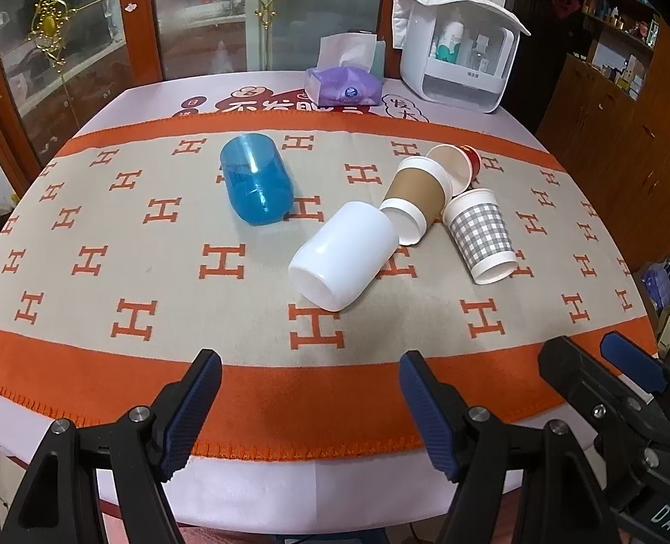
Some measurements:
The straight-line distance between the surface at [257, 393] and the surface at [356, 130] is 43.1 cm.
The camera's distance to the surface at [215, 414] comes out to 20.2 cm.
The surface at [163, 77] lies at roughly 61.8 cm from the camera.
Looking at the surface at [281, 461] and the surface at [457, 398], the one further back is the surface at [281, 461].
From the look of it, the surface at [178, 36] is 53.5 cm from the camera.
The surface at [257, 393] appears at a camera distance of 21.8 cm.
